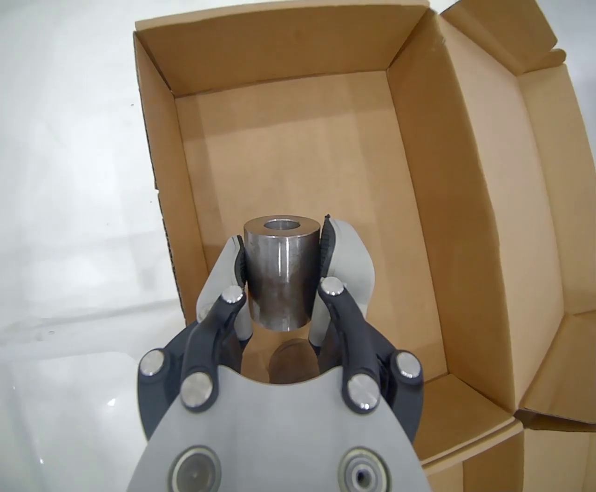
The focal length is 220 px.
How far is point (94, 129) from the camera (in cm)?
18.5
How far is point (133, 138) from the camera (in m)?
0.188
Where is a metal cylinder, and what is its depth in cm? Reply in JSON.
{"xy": [282, 245], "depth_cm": 9.9}
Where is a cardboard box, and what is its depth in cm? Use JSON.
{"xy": [416, 127], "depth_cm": 19.0}
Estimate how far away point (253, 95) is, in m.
0.196
